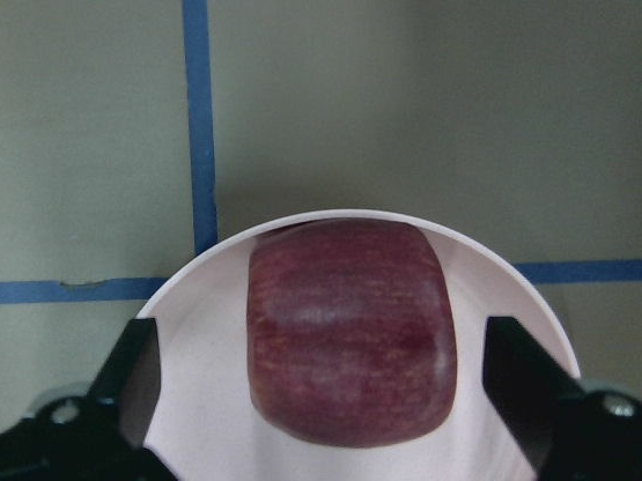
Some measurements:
What's the horizontal offset of the plate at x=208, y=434 from the tool tip in this view?
=> Left: 1.8 in
How far up or down in the gripper frame must the TCP shift to be aligned with the plate?
=> Down: 3.1 in
What distance separates the plate from the camera?
=> 9.4 in
